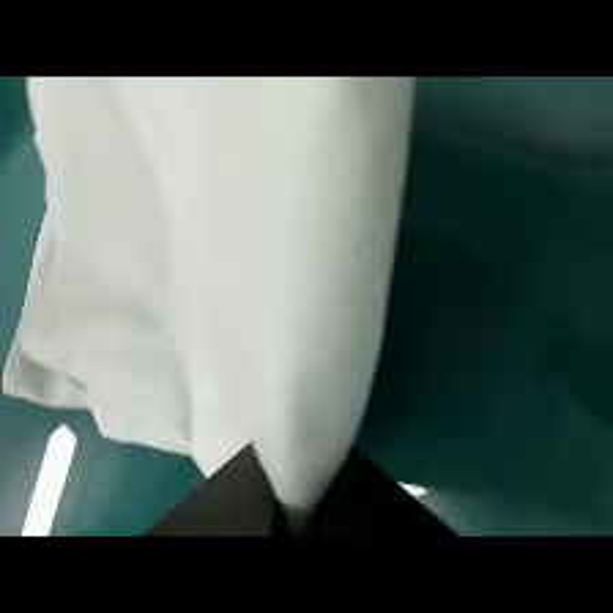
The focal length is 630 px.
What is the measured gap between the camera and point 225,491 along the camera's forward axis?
0.12m

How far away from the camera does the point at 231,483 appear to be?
0.409ft

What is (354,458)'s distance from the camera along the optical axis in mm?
138
